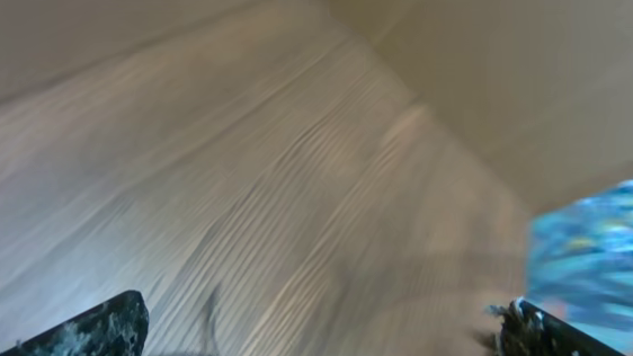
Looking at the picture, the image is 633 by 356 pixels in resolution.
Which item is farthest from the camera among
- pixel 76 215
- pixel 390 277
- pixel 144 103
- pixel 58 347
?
pixel 390 277

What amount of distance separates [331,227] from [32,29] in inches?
16.70

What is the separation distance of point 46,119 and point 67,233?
141 mm

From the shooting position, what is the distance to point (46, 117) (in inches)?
16.79

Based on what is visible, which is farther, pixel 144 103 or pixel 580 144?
pixel 580 144

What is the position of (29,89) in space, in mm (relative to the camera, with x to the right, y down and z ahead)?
(-329, -101, 429)

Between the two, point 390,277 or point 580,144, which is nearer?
point 390,277

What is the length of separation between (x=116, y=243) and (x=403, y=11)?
28.43 inches

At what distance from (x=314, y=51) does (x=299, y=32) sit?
5.2 cm

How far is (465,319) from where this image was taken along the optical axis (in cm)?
61.5

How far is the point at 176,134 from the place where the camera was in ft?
1.647

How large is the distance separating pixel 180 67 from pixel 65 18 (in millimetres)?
174

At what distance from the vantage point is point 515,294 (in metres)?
0.718

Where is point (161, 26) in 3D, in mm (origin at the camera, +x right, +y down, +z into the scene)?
(-228, -224, 549)

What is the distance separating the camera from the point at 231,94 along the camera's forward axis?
1.935ft

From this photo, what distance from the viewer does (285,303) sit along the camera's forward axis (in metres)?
0.463

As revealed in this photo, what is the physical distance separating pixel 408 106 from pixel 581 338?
0.827 metres

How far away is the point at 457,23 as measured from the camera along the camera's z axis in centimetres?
76.1

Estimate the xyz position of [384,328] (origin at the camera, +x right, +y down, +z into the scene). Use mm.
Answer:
(99, 217, 521)

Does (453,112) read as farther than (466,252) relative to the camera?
Yes

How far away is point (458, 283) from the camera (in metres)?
0.647

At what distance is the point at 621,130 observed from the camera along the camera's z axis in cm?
72.3

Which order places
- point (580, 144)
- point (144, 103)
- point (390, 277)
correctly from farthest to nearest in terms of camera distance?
point (580, 144) > point (390, 277) > point (144, 103)
